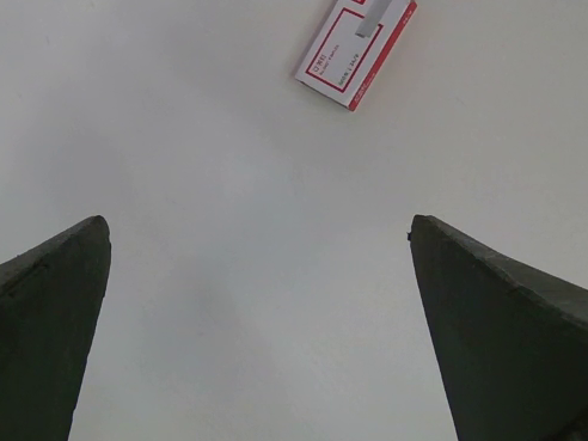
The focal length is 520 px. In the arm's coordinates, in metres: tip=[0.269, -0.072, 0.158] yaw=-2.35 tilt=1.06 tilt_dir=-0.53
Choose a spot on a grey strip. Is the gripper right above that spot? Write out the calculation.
Grey strip: pixel (380, 4)
Where the gripper would land: (370, 231)
Offset right in the picture ≈ 0.010 m
Offset up in the picture ≈ 0.127 m
Picture right, in the arm's axes = (cos(yaw), sin(yaw)) = (cos(-2.35), sin(-2.35)) = (-0.703, -0.711)
Picture up, in the arm's axes = (-sin(yaw), cos(yaw)) = (0.711, -0.703)
Move = offset right × picture right + offset up × picture up = 0.010 × (-0.703, -0.711) + 0.127 × (0.711, -0.703) = (0.083, -0.096) m
New position = tip + move = (0.269, -0.072) + (0.083, -0.096) = (0.352, -0.168) m
Length of the move = √(0.083² + (-0.096)²) = 0.127 m
Lined up (within 0.02 m)? 0.127 ≥ 0.02, so no
